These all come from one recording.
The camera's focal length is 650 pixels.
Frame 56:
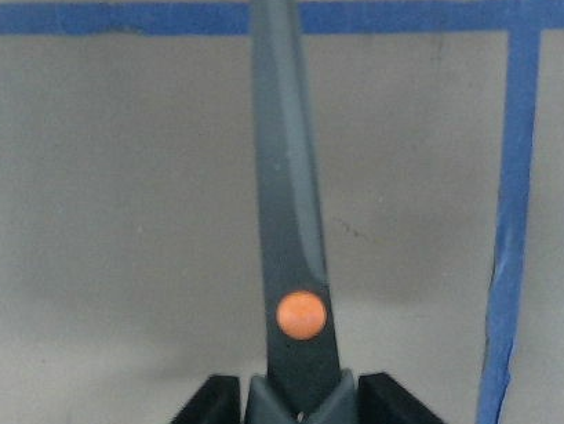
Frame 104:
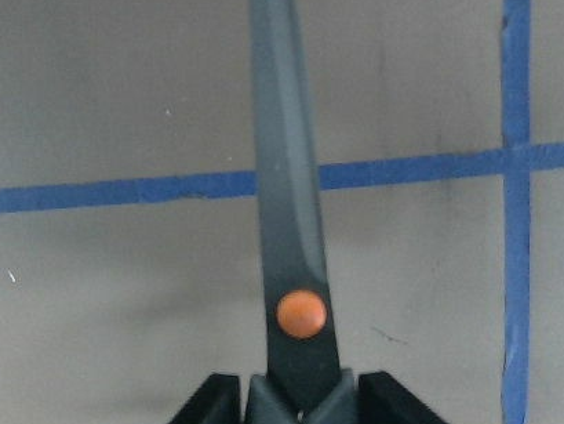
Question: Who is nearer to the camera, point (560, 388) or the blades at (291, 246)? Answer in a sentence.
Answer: The blades at (291, 246) are closer to the camera.

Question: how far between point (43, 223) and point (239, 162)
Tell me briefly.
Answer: Estimated: 0.084 m.

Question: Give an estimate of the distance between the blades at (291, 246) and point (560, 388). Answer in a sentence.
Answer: That's roughly 0.191 m.

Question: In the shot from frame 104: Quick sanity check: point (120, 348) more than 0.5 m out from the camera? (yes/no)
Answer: no

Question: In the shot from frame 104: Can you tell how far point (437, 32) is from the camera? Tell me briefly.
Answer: Maybe 0.246 m.

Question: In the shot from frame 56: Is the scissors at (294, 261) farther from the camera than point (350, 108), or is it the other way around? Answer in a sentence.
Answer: Point (350, 108) sits farther back.

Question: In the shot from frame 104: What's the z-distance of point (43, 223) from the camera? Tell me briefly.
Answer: 0.261 m from the camera.

